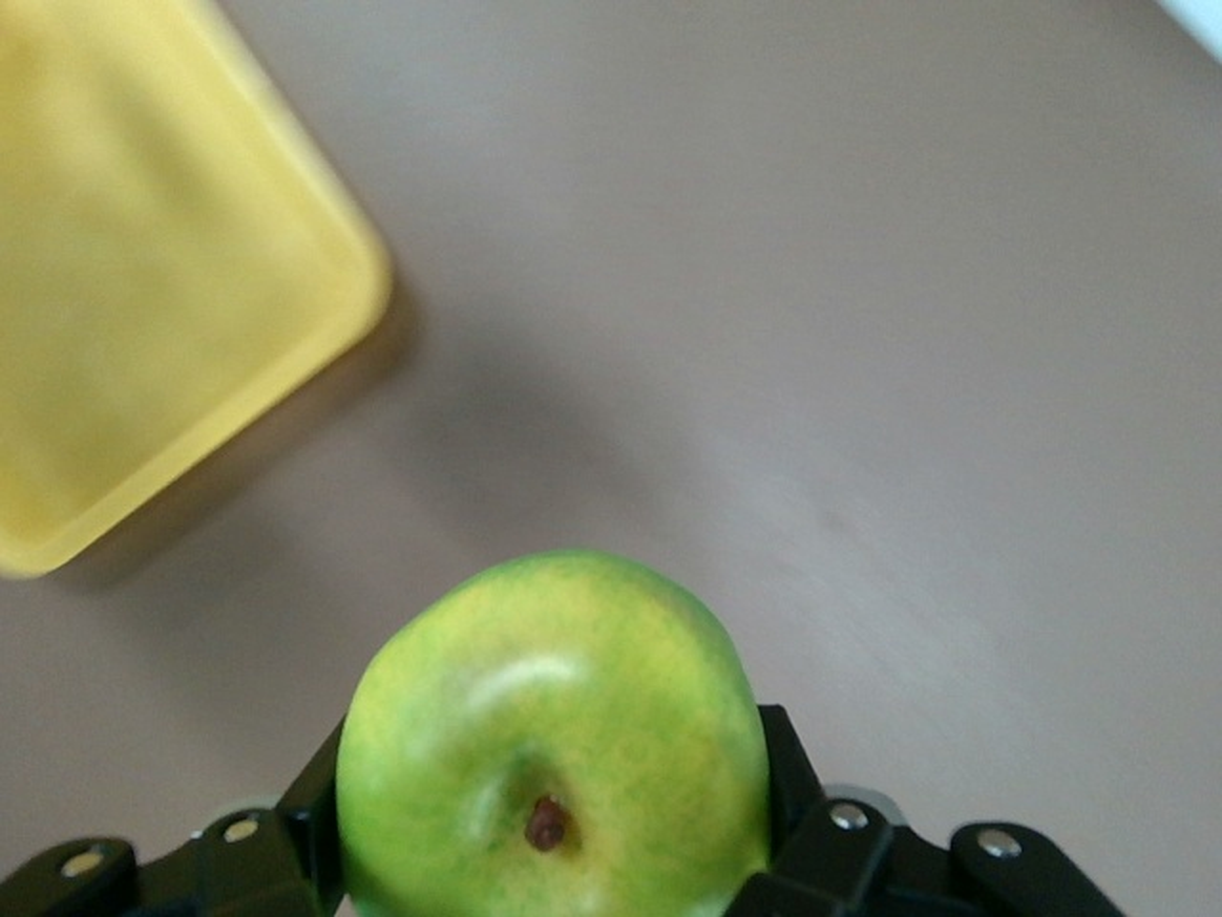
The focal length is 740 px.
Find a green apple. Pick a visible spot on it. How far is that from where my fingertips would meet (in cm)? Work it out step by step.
Where the fingertips would meet: at (566, 730), depth ~ 16.4 cm
Green apple: at (554, 755), depth ~ 11.2 cm
Forward = object depth - fingertip depth = 11.2 - 16.4 = -5.2 cm
Right of the fingertips ~ 0.2 cm
Down from the fingertips ~ -1.5 cm
Total distance = sqrt(forward**2 + right**2 + down**2) = sqrt((-5.2)**2 + 0.2**2 + (-1.5)**2) = 5.4 cm
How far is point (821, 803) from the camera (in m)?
0.113
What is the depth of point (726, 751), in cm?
11.5
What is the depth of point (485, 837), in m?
0.113
